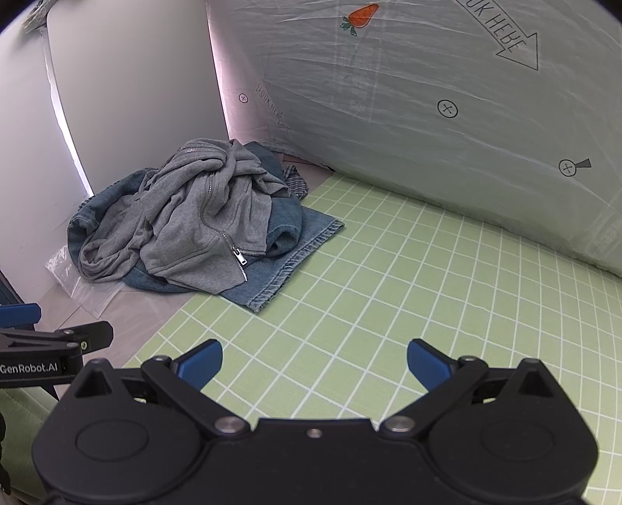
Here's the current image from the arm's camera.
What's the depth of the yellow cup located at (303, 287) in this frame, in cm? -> Not in this picture.
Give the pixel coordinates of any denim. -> (288, 253)
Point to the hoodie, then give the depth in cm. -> (194, 225), 36.0 centimetres
